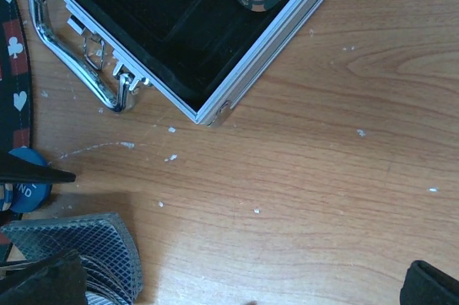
Q: How far apart are the fingertips and the case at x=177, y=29?
A: 5.9in in a straight line.
Q: How far apart are the fingertips and the blue disc at x=29, y=195?
A: 8.3in in a straight line.
